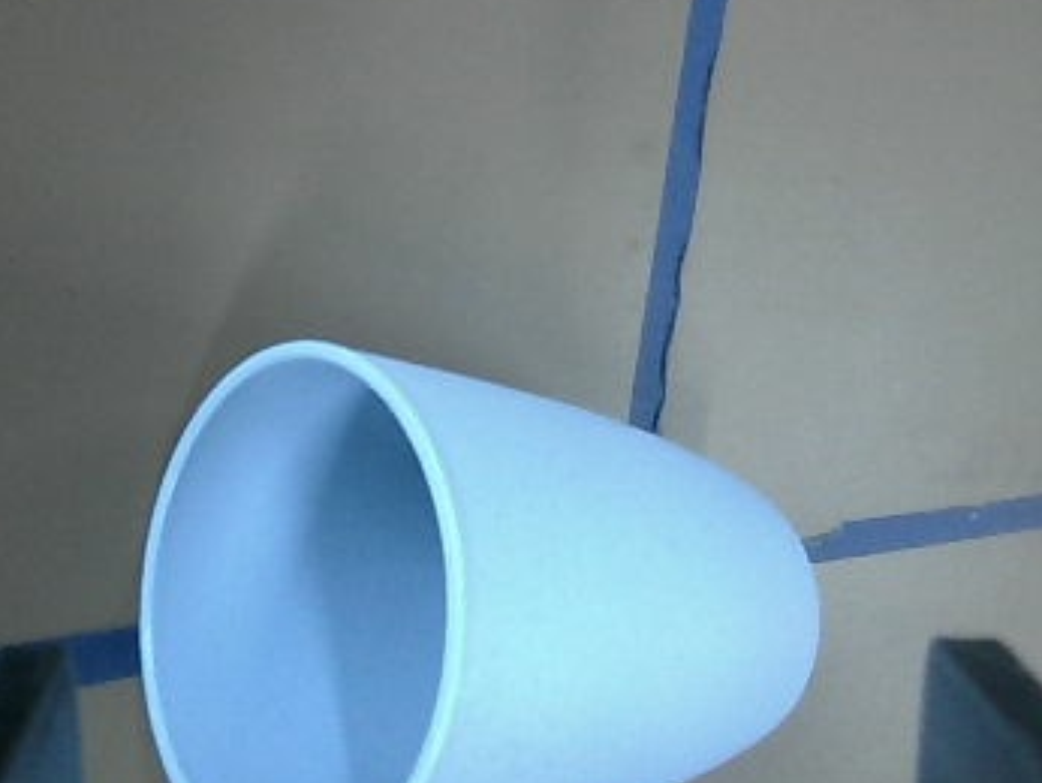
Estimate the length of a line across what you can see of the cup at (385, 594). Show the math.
True size: about 10.5 cm
Edges: (143, 652), (770, 503)
Apparent size = sqrt((770 - 143)^2 + (652 - 503)^2) = 644 px
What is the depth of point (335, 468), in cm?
22.5
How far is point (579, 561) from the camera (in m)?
0.18
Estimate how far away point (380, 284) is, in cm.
22.9
